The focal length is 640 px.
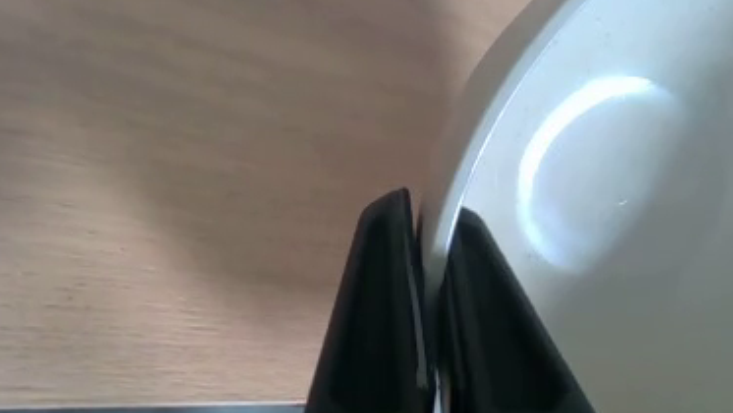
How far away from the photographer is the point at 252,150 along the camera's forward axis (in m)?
0.172

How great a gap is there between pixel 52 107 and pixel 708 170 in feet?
0.545

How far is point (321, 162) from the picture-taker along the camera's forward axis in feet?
0.611

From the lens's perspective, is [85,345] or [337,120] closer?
[85,345]

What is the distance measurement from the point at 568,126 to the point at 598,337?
0.058 metres

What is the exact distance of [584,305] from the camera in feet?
0.568

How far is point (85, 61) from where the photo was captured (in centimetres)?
14.8

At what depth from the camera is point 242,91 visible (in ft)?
0.572

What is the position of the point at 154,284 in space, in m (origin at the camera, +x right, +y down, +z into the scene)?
(-0.049, 0.018, 0.148)

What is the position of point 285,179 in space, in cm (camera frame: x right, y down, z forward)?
(-2.2, -0.7, 17.8)

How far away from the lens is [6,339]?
0.417 ft

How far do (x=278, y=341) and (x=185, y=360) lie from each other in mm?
26

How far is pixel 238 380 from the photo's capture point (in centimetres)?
15.7

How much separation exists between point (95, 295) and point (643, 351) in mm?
141

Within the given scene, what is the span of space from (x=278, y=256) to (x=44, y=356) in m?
0.061

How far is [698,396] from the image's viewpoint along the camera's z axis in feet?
0.555

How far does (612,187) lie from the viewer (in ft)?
0.566

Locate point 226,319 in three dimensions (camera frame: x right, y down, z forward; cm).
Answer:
(-3.5, 2.8, 15.8)
